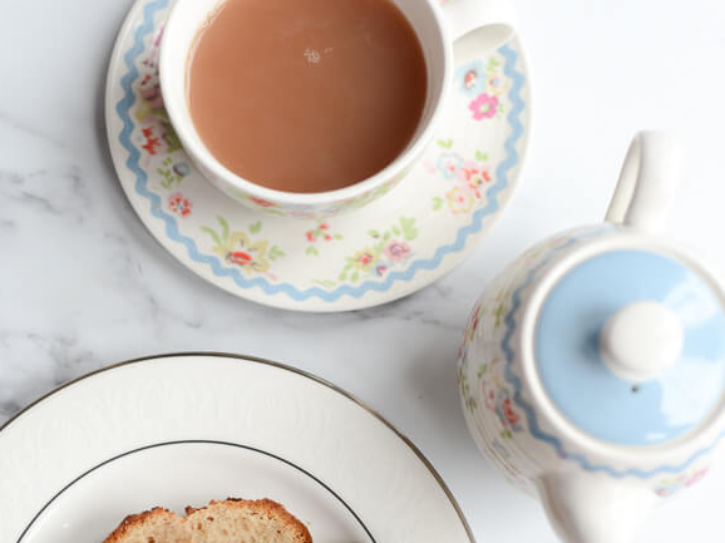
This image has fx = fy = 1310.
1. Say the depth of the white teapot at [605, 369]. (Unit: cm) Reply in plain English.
The white teapot at [605, 369] is at a depth of 39.7 cm.
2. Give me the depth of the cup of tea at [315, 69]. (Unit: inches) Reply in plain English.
In this image, the depth of the cup of tea at [315, 69] is roughly 18.3 in.
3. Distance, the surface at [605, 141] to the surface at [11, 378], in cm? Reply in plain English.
The surface at [605, 141] and the surface at [11, 378] are 25.1 cm apart.
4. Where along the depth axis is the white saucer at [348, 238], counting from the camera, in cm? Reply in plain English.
From the lens, the white saucer at [348, 238] is about 49.6 cm away.
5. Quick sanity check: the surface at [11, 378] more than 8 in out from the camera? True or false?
true
